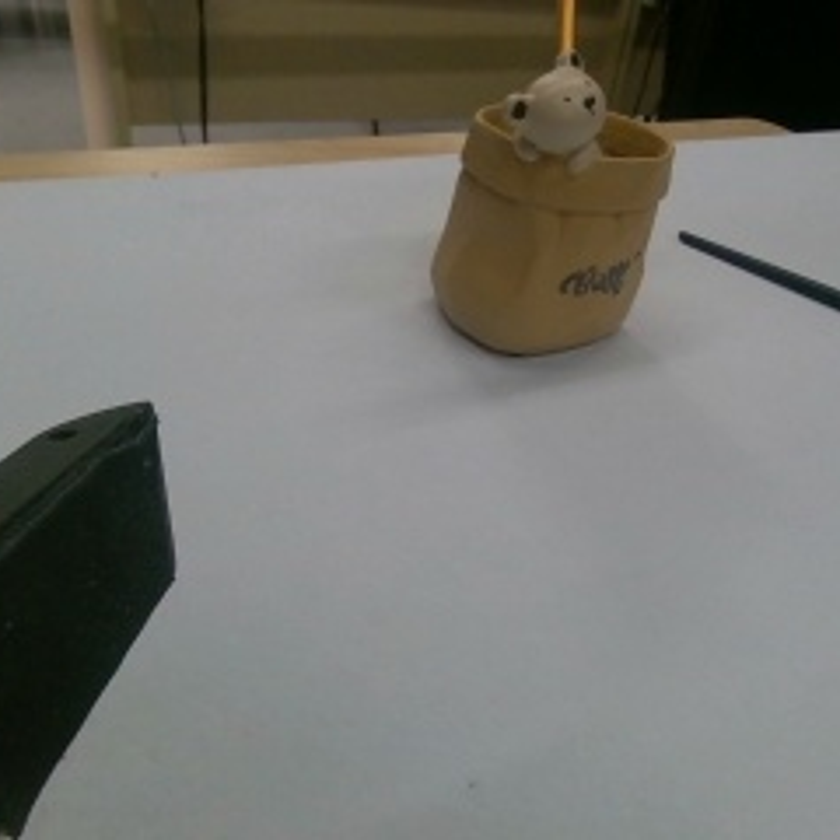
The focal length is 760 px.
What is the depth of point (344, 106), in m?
1.645
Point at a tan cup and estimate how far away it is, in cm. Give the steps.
Pixel: (540, 253)
Edge pixels: (452, 205), (641, 255)
Size in the image = √((641 - 452)² + (255 - 205)²) = 196 px
Actual size ≈ 7.4 cm
Depth = focal length × actual size / size in the image = 760 × 7.4 / 196 = 28.7 cm
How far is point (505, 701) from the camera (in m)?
0.174
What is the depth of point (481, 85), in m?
1.781
